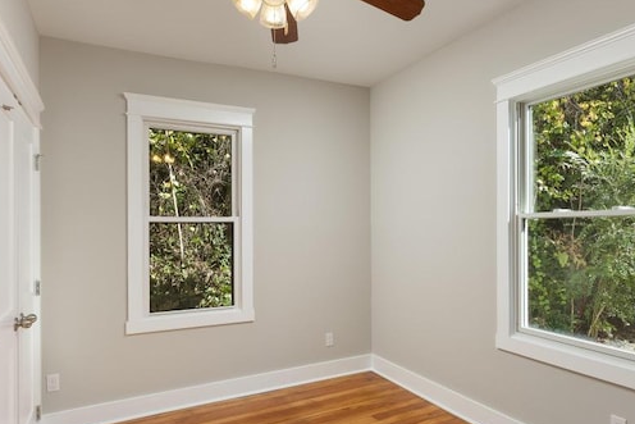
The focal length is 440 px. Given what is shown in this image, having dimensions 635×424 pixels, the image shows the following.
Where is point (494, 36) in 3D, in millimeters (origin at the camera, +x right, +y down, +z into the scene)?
(1182, -1164, 2971)

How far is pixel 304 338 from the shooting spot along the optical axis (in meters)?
3.97

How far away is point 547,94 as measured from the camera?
8.88ft

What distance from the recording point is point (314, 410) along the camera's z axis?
3317mm

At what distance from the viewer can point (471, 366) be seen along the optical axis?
10.1ft

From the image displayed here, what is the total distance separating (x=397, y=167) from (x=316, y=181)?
0.74m

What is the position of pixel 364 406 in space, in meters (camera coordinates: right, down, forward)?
(0.37, 1.52, 3.37)

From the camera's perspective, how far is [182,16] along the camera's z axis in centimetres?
291

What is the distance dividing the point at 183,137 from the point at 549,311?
297cm

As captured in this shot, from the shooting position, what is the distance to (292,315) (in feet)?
12.9

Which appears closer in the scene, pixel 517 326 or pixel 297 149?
pixel 517 326

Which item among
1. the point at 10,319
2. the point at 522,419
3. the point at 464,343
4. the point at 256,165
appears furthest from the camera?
the point at 256,165

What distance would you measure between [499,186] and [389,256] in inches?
55.7

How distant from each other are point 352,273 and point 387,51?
78.3 inches

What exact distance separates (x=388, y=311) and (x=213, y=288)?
160cm

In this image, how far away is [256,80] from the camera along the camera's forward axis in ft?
12.7

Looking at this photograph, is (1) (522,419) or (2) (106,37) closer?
(1) (522,419)

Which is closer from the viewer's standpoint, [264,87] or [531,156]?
[531,156]

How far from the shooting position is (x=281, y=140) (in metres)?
3.95

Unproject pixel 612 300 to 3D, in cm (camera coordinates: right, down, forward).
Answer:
(160, 48, 234)

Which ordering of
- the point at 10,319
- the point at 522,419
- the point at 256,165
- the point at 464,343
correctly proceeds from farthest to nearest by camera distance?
the point at 256,165 > the point at 464,343 > the point at 522,419 > the point at 10,319

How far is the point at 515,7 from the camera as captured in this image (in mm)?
2801

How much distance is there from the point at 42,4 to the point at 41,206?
128cm
